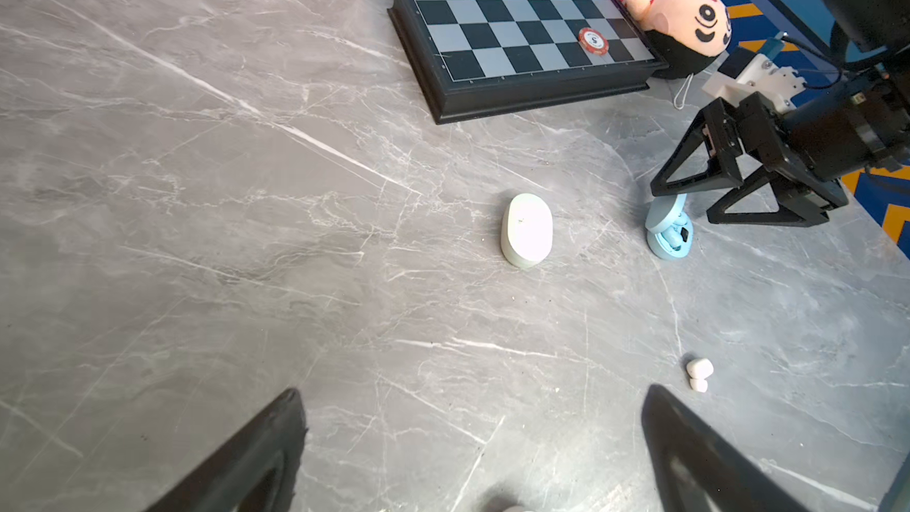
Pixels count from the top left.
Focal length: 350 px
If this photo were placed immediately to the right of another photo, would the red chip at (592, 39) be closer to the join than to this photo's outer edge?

No

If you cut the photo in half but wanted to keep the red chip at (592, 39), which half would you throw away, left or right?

Left

